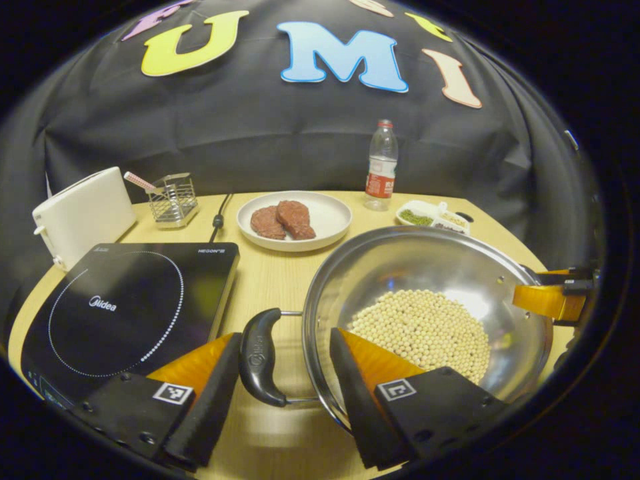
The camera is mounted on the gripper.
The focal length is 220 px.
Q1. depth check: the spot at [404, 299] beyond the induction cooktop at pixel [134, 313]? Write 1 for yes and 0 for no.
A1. 1

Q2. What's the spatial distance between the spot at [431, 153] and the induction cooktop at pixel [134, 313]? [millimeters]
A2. Approximately 762 mm

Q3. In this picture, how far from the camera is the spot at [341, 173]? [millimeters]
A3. Approximately 553 mm

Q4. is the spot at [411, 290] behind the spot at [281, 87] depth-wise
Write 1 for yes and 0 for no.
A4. 0

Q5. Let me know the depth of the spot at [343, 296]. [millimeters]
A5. Approximately 206 mm

